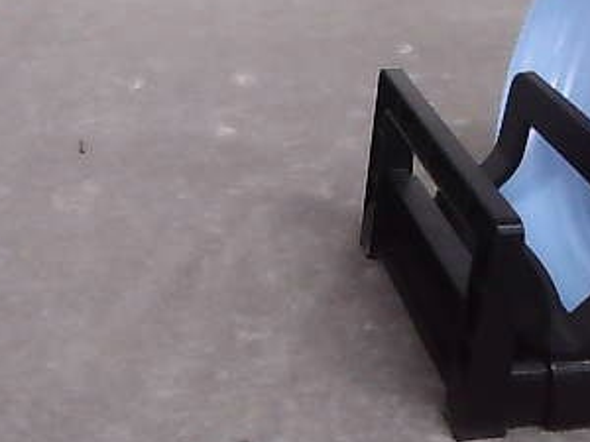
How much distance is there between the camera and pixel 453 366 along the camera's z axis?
0.290 metres

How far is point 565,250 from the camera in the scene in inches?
13.07

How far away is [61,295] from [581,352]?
0.190 m

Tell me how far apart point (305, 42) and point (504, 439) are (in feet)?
1.208

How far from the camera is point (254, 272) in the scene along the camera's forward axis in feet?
1.199

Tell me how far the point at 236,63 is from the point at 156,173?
0.499 ft

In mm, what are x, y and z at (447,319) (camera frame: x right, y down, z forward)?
(50, 33, 300)

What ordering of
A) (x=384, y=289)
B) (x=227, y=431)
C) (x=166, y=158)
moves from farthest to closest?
(x=166, y=158), (x=384, y=289), (x=227, y=431)

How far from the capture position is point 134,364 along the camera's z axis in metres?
0.312

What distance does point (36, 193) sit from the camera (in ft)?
1.362

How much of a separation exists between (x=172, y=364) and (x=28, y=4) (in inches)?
17.01

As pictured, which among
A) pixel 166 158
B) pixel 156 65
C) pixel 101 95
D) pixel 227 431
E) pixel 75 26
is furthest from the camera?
pixel 75 26

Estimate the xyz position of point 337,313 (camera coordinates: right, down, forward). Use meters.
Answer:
(0.016, 0.035, 0.343)

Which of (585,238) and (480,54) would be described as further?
(480,54)

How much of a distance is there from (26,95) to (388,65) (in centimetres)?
22.1

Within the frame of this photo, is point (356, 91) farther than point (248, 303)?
Yes

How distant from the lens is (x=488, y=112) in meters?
0.509

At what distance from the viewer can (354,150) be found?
46.6cm

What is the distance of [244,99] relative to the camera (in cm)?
51.9

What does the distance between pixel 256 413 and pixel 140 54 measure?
34.2 cm

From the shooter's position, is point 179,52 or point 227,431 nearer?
point 227,431

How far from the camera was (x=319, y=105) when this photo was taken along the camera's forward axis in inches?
20.20

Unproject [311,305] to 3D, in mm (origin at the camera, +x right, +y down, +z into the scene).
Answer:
(6, 33, 348)
